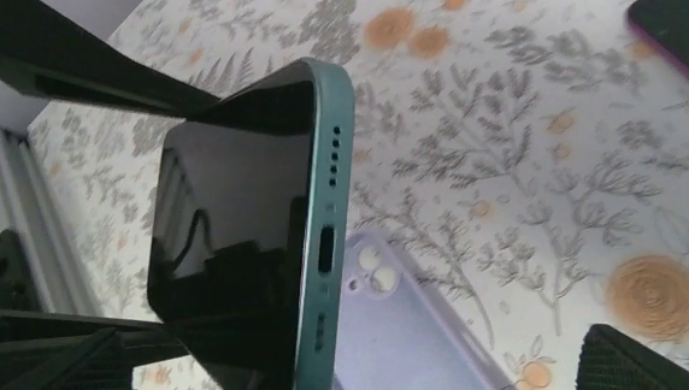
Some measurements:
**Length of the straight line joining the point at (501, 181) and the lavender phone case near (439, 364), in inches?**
4.3 inches

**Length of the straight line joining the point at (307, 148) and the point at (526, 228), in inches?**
8.6 inches

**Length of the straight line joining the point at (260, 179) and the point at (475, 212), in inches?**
8.3 inches

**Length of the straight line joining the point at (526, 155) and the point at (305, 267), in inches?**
9.4 inches

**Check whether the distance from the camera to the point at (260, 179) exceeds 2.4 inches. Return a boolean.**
true

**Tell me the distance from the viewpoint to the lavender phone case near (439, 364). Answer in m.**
0.272 meters

